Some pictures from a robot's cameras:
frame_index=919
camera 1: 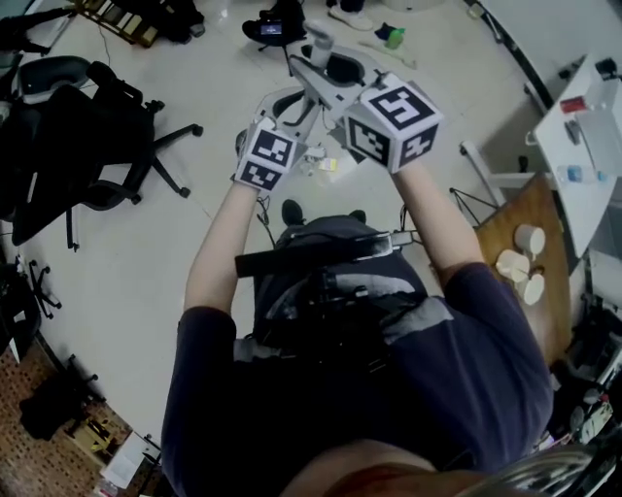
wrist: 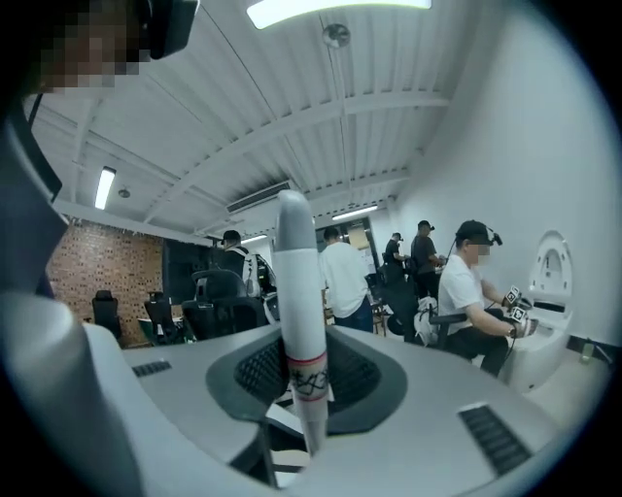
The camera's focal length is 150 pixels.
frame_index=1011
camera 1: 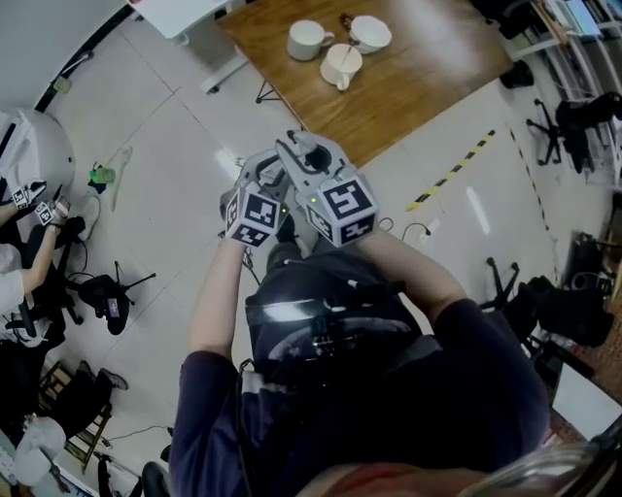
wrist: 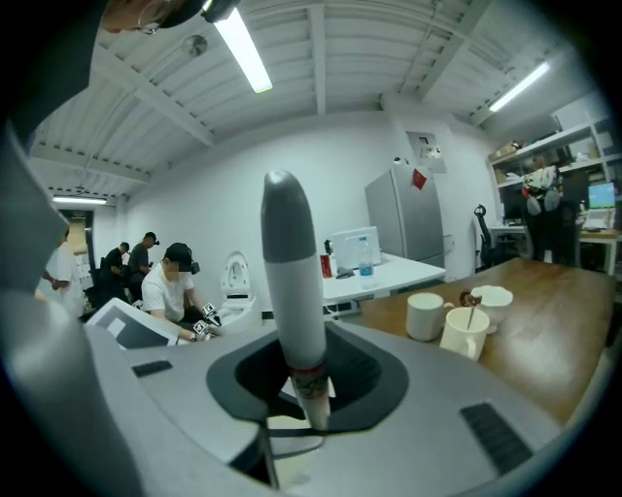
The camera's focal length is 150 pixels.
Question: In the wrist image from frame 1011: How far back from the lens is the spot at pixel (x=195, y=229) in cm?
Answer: ~186 centimeters

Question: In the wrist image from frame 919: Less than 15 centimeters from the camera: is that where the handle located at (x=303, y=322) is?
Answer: yes

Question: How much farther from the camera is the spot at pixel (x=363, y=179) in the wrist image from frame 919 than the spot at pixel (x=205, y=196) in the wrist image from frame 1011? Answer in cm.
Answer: 102 centimeters

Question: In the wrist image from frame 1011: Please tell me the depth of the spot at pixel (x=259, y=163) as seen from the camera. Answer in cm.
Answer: ~172 centimeters

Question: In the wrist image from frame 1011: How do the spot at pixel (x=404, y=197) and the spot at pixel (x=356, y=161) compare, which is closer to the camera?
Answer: the spot at pixel (x=404, y=197)

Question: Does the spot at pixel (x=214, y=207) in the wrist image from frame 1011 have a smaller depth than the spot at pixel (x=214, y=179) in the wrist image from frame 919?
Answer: yes

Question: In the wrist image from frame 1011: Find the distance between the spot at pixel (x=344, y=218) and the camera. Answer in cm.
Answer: ~166 centimeters

